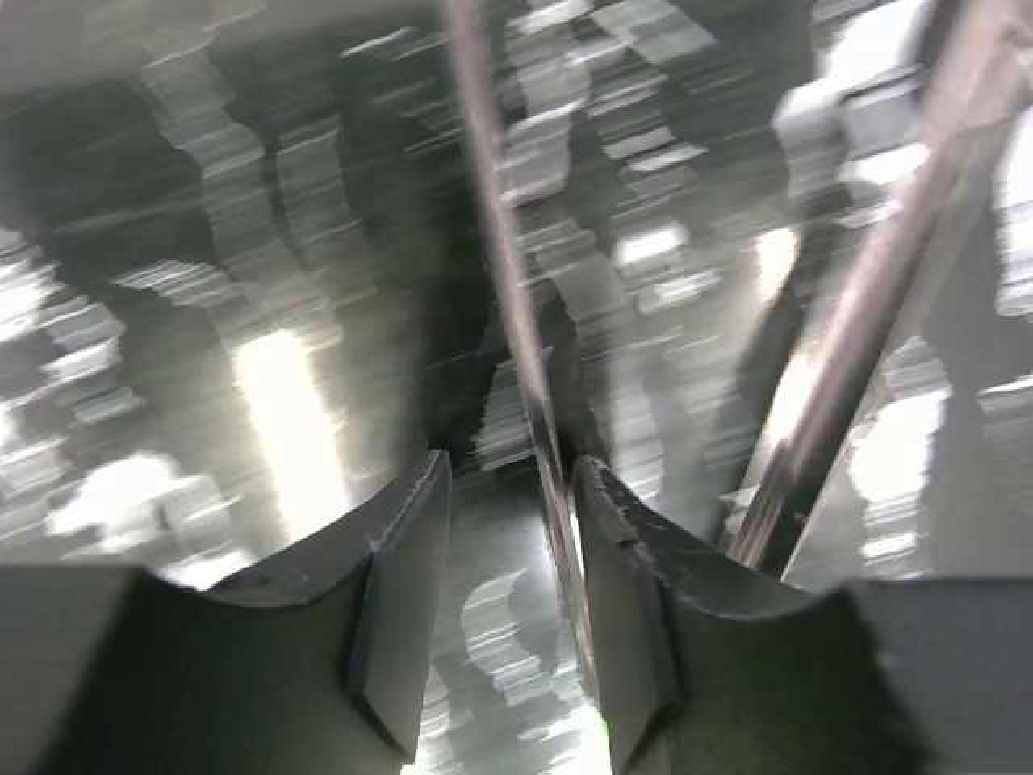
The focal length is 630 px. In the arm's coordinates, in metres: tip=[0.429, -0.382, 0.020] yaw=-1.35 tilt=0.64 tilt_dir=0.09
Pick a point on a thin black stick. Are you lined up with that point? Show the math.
Thin black stick: pixel (514, 323)
Going straight down, the gripper lands at: (509, 467)
Gap right in the image: about 0.001 m
Gap up in the image: about 0.036 m
Image right, in the arm's axes = (cos(yaw), sin(yaw)) = (cos(-1.35), sin(-1.35)) = (0.219, -0.976)
Image up, in the arm's axes = (-sin(yaw), cos(yaw)) = (0.976, 0.219)
Move = gap right * image right + gap up * image up = 0.001 * (0.219, -0.976) + 0.036 * (0.976, 0.219) = (0.035, 0.007) m
Target = tip + move = (0.429, -0.382) + (0.035, 0.007) = (0.464, -0.375) m
Length of the move = sqrt(0.035^2 + 0.007^2) = 0.036 m
Lined up (within 0.02 m)? 0.036 >= 0.02, so no
